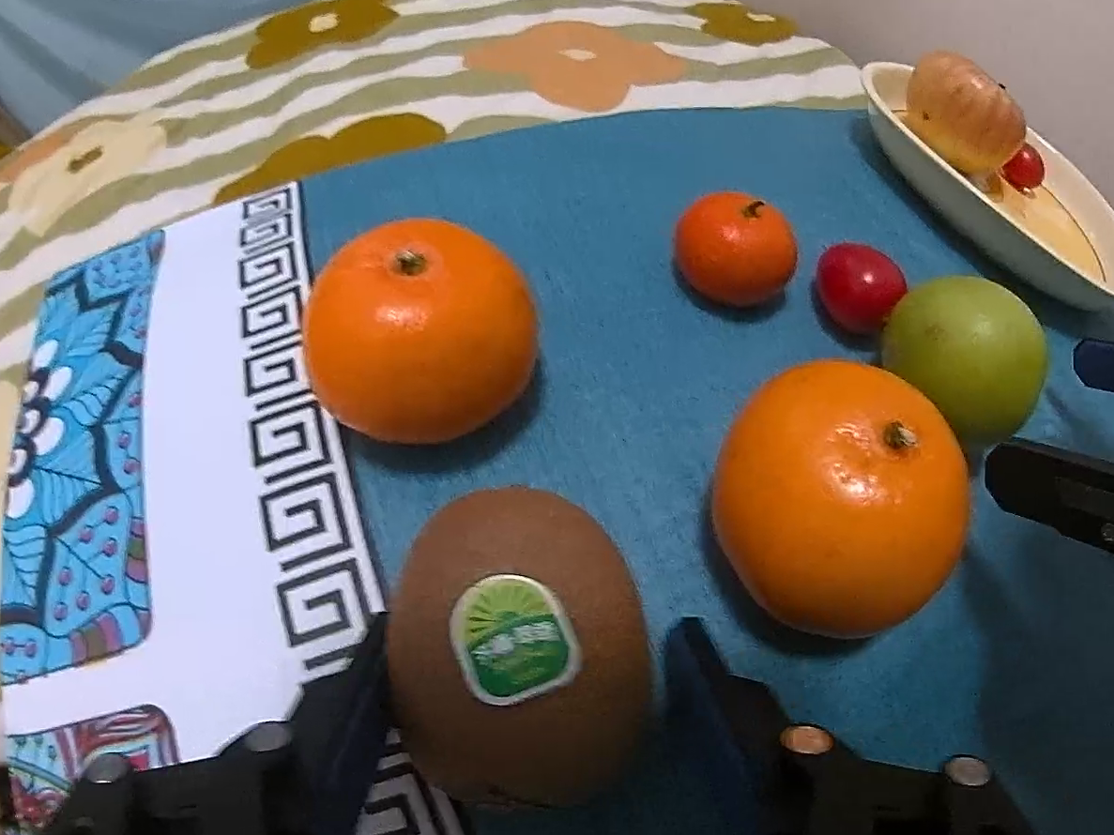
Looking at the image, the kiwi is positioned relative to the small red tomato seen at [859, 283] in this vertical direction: down.
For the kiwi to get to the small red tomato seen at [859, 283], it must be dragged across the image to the right.
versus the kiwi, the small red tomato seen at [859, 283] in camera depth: farther
